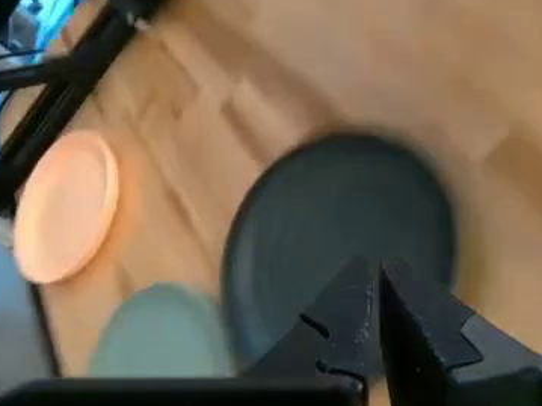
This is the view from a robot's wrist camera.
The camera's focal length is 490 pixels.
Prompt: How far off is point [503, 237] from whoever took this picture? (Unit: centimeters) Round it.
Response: 31

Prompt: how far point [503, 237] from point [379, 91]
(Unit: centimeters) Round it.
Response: 16

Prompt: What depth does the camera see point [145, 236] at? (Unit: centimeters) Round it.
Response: 53

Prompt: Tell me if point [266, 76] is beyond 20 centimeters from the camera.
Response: yes

